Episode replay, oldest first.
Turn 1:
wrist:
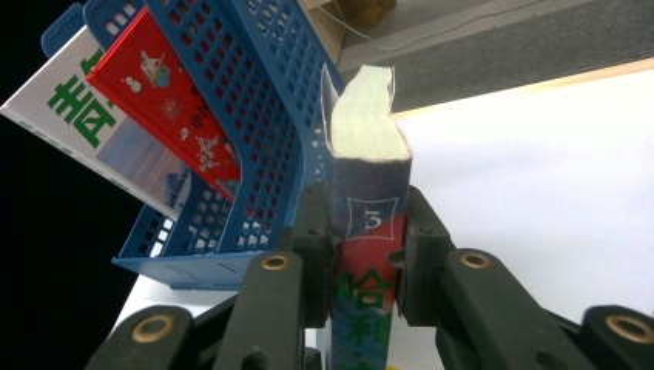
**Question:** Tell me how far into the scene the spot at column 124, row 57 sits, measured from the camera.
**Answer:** 27cm

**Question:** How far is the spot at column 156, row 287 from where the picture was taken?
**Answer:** 47cm

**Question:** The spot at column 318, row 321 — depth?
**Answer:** 8cm

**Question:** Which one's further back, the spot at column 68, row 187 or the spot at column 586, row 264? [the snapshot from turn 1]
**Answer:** the spot at column 68, row 187

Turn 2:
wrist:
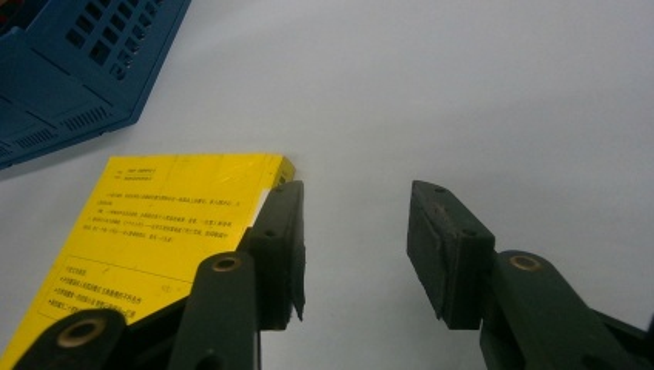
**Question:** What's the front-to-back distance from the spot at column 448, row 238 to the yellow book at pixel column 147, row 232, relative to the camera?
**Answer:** 11cm

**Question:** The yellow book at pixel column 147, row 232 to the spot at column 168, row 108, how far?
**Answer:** 13cm

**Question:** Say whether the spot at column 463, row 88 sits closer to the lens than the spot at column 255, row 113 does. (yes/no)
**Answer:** yes

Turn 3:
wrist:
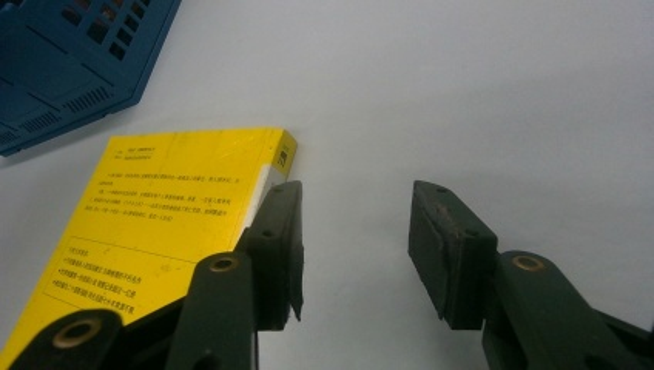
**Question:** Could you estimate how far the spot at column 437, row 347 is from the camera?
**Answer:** 11cm

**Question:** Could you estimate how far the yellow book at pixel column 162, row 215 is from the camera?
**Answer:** 17cm

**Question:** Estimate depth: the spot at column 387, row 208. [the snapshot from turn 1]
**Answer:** 8cm

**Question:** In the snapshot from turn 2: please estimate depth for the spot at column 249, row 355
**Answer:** 5cm

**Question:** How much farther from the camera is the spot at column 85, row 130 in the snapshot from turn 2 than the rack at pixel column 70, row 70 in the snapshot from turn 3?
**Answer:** 5cm

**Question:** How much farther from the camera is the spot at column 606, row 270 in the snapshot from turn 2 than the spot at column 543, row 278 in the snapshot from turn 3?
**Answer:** 4cm

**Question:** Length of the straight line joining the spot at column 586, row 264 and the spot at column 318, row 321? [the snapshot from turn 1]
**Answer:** 26cm

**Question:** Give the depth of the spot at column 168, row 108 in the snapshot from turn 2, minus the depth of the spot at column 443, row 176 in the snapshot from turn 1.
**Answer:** -8cm

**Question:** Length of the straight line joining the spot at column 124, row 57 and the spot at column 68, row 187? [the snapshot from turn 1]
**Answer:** 52cm

